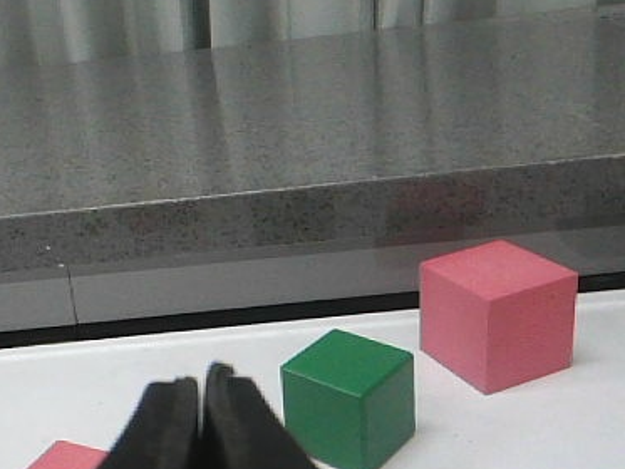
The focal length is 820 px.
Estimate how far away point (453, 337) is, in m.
0.477
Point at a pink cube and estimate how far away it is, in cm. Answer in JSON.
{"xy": [496, 300], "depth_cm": 44.1}
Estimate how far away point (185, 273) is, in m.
0.563
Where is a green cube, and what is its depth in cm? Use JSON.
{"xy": [349, 384], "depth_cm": 39.8}
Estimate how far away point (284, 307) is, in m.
0.576
